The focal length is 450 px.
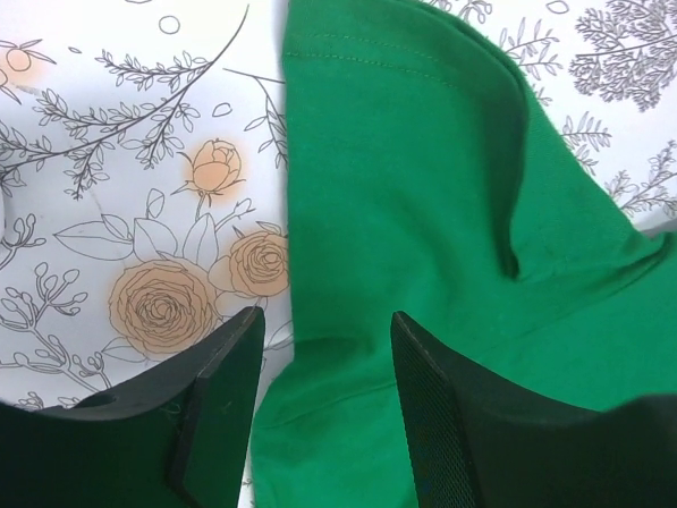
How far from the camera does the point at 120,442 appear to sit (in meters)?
0.049

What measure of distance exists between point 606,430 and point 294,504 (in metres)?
0.189

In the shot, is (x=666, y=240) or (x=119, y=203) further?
(x=666, y=240)

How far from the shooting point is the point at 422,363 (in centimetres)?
9.8

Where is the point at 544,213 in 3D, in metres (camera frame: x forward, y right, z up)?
(0.181, 0.083, 0.016)

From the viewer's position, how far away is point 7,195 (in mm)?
144

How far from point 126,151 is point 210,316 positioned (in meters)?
0.067

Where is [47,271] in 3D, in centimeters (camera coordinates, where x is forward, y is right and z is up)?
(15.3, -10.3, -0.6)

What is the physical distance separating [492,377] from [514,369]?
130 millimetres

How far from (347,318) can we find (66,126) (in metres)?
0.120

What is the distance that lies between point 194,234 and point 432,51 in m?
0.107

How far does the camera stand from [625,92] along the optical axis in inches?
7.34

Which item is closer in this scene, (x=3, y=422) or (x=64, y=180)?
(x=3, y=422)

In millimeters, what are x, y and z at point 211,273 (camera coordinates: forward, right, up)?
(166, -48, -7)

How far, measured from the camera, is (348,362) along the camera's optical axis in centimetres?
18.2

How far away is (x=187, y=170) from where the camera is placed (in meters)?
0.155

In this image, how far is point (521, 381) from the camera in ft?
0.687

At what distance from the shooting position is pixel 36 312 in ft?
0.509

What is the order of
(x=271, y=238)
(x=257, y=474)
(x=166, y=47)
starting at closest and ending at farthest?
(x=166, y=47), (x=271, y=238), (x=257, y=474)

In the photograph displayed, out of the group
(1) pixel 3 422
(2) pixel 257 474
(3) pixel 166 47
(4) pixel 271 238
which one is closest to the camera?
(1) pixel 3 422

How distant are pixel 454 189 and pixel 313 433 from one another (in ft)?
0.385

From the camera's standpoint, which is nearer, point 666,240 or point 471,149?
point 471,149

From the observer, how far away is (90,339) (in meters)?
0.162
